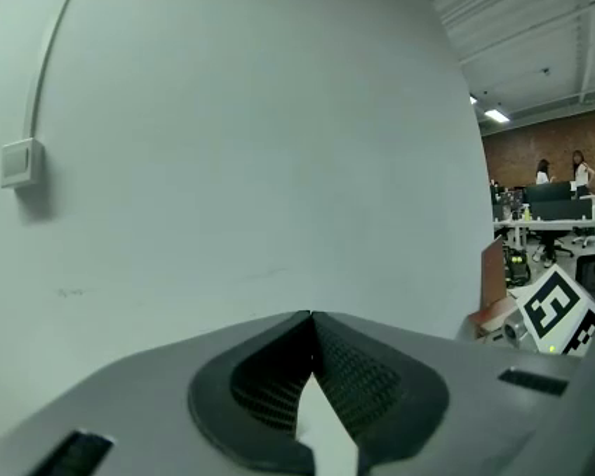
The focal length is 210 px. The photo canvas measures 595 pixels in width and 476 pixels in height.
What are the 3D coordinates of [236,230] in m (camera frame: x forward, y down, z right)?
(0.437, -0.013, -0.127)

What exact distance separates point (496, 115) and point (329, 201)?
4.589 m

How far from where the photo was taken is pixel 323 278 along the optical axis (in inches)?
20.87

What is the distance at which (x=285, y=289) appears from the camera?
489 mm

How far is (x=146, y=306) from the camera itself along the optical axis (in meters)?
0.369

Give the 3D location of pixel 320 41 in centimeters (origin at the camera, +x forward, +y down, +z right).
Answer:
(49.1, -60.7, 6.4)

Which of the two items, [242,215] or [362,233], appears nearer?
[242,215]

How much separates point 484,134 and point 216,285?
5754 millimetres

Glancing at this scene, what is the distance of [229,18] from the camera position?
14.86 inches

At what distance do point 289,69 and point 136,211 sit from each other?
1.646 feet

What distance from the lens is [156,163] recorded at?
362mm

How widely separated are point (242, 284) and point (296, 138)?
0.362 m

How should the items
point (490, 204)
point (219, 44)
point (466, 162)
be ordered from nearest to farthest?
1. point (219, 44)
2. point (466, 162)
3. point (490, 204)

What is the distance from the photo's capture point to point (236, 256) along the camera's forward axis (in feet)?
1.442

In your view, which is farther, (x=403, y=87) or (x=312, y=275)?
(x=403, y=87)

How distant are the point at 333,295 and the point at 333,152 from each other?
1.241ft

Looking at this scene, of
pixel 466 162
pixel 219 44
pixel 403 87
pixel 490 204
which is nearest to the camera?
pixel 219 44

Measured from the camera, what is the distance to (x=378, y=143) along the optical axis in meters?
0.591

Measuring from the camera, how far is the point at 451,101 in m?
0.826

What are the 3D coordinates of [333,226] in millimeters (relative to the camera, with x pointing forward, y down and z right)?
(534, -28, 91)

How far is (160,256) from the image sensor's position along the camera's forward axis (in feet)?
1.241

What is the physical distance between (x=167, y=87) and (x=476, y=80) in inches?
135.72

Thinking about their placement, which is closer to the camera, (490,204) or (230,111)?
(230,111)
